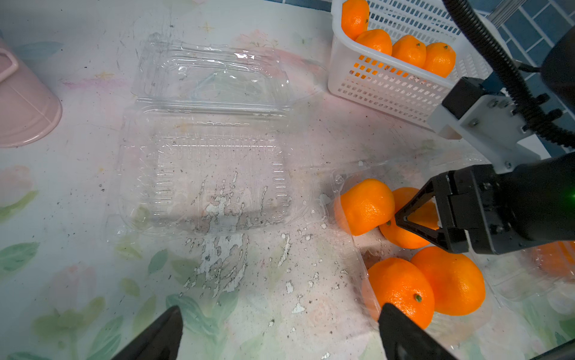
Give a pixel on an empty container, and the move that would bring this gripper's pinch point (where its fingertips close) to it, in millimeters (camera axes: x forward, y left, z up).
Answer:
(211, 174), offset (178, 94, 72)

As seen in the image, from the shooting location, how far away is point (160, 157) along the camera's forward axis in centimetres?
26.6

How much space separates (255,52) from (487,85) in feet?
1.128

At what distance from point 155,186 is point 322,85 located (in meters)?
0.327

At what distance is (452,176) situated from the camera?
0.177 meters

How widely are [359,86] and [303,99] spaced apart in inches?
3.84

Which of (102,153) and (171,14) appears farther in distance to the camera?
(171,14)

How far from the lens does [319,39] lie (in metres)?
0.433

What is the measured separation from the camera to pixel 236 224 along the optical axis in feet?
0.843

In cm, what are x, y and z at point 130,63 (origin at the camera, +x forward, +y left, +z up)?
(30.8, 23.0, 18.4)

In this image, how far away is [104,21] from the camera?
32.5cm

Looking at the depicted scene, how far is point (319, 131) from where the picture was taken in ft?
1.123

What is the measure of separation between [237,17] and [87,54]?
26.0 centimetres

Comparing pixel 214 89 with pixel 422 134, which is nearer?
pixel 214 89

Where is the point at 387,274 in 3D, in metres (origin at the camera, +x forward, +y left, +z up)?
(0.228, -0.121, -0.087)

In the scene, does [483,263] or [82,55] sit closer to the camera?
[82,55]

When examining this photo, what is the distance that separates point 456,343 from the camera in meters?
0.264

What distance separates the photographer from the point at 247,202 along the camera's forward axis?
27.0 centimetres
